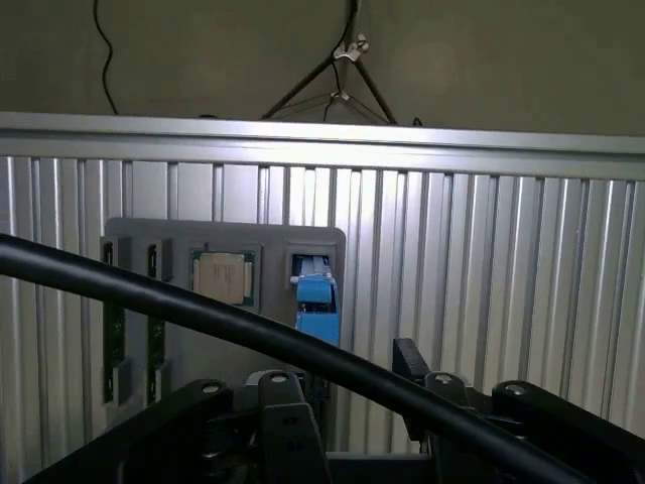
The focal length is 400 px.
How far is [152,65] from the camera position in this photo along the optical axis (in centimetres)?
114.6

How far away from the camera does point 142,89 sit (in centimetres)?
114.9

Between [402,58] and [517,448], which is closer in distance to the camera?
[517,448]

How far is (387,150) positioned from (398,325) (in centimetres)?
15.4

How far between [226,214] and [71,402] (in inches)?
8.91

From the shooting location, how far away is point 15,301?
0.351m

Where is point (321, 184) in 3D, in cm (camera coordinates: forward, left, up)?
(34.4, 0.0, 5.4)

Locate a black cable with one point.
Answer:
[152,292]

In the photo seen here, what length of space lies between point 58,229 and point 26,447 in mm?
206

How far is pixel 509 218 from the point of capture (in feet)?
1.142

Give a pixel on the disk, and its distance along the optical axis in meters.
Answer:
[314, 303], 0.191 meters

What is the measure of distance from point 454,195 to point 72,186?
332 millimetres

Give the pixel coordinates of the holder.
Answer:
[166,257]

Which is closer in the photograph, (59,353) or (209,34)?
(59,353)

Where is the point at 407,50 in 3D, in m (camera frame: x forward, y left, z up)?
(1.180, -0.256, 0.585)

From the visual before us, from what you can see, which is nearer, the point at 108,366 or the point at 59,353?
the point at 108,366

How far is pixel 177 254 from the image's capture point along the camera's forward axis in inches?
13.19

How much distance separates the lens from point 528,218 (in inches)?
13.73

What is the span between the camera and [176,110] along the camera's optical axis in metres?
1.151

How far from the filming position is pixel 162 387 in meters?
0.331
